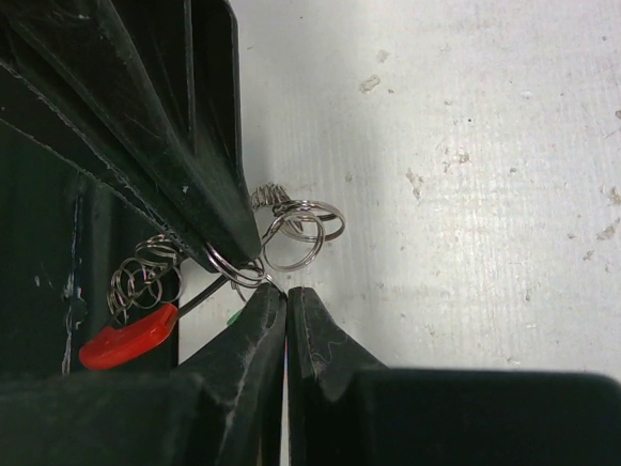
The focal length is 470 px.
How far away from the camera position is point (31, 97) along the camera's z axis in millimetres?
99

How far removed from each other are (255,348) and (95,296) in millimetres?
199

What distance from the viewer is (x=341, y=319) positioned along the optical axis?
228 millimetres

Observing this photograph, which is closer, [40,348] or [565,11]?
[565,11]

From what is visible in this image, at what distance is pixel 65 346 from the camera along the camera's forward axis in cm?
25.6

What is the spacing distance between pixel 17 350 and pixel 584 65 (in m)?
0.338

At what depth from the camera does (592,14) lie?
0.229 metres

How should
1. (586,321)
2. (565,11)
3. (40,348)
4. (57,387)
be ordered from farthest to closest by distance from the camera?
(40,348)
(565,11)
(586,321)
(57,387)

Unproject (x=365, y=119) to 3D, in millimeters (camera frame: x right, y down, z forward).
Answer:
(28, -59, 244)

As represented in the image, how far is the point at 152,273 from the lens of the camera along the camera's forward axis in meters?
0.253

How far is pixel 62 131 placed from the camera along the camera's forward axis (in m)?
0.105

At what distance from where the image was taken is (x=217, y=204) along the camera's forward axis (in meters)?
0.122

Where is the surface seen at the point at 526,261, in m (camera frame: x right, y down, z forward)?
(0.099, 0.013, 0.216)

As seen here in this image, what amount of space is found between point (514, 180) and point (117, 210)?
0.213 metres

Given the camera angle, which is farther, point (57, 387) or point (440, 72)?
point (440, 72)

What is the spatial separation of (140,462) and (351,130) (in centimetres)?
22.4

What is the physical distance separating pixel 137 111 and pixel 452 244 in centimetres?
16.4

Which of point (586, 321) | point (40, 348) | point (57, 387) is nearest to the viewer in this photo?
point (57, 387)

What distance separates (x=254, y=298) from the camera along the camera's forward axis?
12.7 cm

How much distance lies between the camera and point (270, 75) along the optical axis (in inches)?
10.22

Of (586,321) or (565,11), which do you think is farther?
(565,11)

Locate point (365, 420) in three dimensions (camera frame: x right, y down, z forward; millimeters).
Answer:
(5, 16, 39)

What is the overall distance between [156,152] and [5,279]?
0.225m
